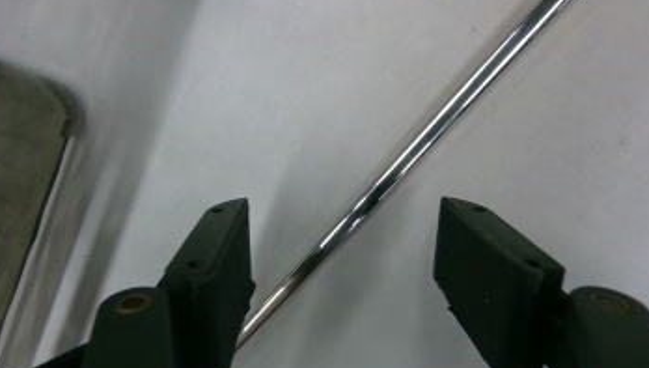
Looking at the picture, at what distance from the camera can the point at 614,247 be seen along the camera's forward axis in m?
0.127

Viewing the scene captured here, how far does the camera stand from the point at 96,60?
0.125m

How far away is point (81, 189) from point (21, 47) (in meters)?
0.048

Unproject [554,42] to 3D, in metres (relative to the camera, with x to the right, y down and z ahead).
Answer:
(0.069, -0.042, 0.124)

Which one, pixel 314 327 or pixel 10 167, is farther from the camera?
pixel 314 327

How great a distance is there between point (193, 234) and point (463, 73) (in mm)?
92

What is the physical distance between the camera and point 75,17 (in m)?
0.124

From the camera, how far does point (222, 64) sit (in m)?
0.125

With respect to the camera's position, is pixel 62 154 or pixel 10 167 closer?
pixel 10 167

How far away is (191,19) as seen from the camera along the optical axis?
12.5 cm

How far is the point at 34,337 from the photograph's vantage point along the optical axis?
0.128m

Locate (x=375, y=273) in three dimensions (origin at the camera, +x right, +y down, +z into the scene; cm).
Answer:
(1.6, 2.8, 12.8)

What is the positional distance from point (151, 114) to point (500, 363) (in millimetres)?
115

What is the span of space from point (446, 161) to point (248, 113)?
63 millimetres

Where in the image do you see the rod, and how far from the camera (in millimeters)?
(420, 144), 126 millimeters

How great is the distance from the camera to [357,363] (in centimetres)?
12.9

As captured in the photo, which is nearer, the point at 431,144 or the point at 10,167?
the point at 10,167

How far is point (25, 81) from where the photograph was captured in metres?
0.103
